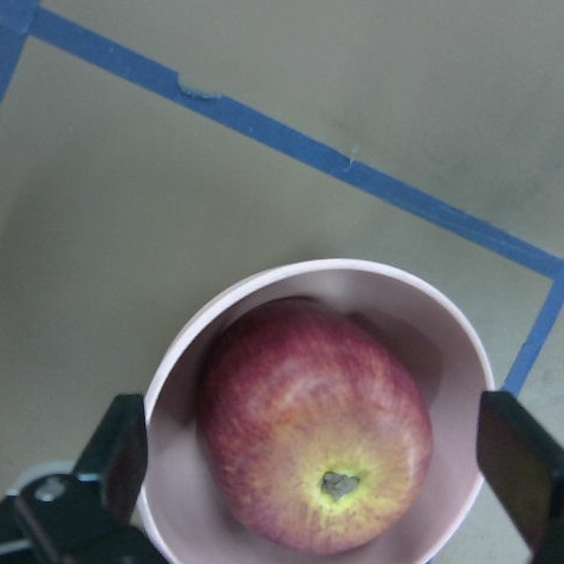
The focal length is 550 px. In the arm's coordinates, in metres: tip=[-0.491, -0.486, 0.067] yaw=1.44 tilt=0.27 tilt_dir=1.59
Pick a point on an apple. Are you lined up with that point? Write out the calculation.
Apple: pixel (313, 425)
Going straight down, the gripper lands at: (306, 408)
Error right in the image ≈ 0.003 m
Error up in the image ≈ -0.005 m
Image right, in the arm's axes = (cos(yaw), sin(yaw)) = (cos(1.44), sin(1.44)) = (0.130, 0.991)
Image up, in the arm's axes = (-sin(yaw), cos(yaw)) = (-0.991, 0.130)
Move = error right * image right + error up * image up = 0.003 * (0.130, 0.991) + (-0.005) * (-0.991, 0.130) = (0.005, 0.002) m
Target = tip + move = (-0.491, -0.486) + (0.005, 0.002) = (-0.486, -0.484) m
Length of the move = sqrt(0.005^2 + 0.002^2) = 0.005 m
Lined up (within 0.02 m)? 0.005 < 0.02, so yes
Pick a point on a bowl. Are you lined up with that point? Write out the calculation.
Bowl: pixel (187, 522)
Going straight down, the gripper lands at: (306, 408)
Error right in the image ≈ -0.033 m
Error up in the image ≈ -0.047 m
Image right, in the arm's axes = (cos(yaw), sin(yaw)) = (cos(1.44), sin(1.44)) = (0.130, 0.991)
Image up, in the arm's axes = (-sin(yaw), cos(yaw)) = (-0.991, 0.130)
Move = error right * image right + error up * image up = -0.033 * (0.130, 0.991) + (-0.047) * (-0.991, 0.130) = (0.042, -0.039) m
Target = tip + move = (-0.491, -0.486) + (0.042, -0.039) = (-0.449, -0.525) m
Length of the move = sqrt(0.042^2 + (-0.039)^2) = 0.057 m
Lined up (within 0.02 m)? 0.057 >= 0.02, so no
